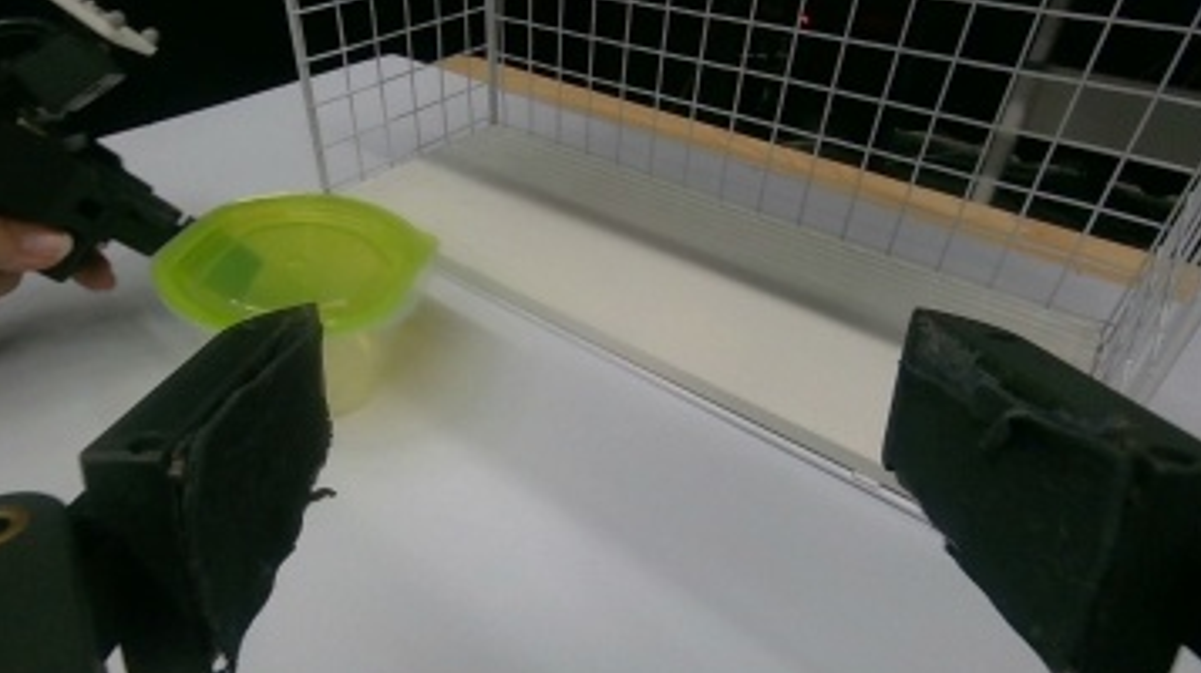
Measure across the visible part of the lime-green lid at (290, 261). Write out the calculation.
Real span ≈ 11.4 cm
Opposite edges: (156, 258), (425, 266)
Span in pixels = √((425 − 156)² + (266 − 258)²) = 269 px
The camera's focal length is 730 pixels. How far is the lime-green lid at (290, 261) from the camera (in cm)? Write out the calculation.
Depth = focal length × real span ÷ span in pixels = 730 × 11.4 ÷ 269 = 30.9 cm
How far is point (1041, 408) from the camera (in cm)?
7.2
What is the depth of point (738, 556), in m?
0.26
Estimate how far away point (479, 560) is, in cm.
25.9
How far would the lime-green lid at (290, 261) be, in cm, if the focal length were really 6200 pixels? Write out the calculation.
Depth = focal length × real span ÷ span in pixels = 6200 × 11.4 ÷ 269 = 262.8 cm
